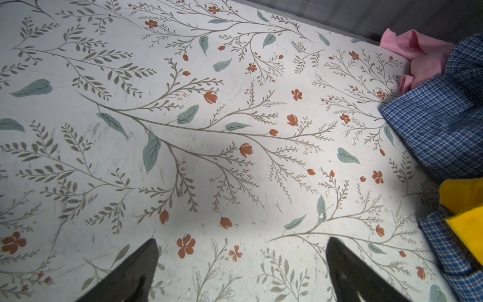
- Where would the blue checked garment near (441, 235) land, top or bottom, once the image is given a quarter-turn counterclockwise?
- Top.
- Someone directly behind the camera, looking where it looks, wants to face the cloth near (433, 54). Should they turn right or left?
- Right.
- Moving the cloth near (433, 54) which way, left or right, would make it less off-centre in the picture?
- Left.
